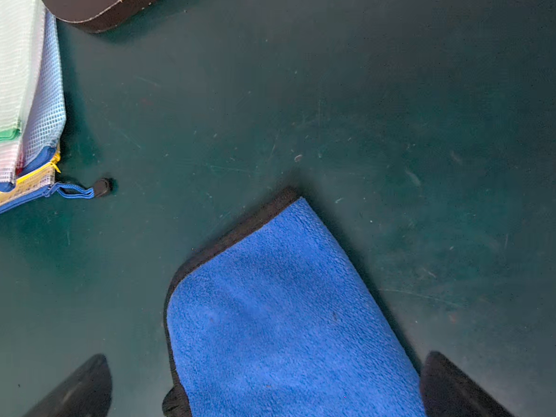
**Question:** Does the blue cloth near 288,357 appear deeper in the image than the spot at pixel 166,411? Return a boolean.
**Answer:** false

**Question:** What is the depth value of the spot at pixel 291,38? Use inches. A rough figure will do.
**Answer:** roughly 8 in

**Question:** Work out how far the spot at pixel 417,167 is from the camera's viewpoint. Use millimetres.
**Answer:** roughly 189 mm

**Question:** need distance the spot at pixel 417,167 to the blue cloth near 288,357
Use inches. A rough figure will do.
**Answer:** roughly 5 in

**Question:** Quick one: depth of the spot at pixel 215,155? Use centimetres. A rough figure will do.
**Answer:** roughly 23 cm

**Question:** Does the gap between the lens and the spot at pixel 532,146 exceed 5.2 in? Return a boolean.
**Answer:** true

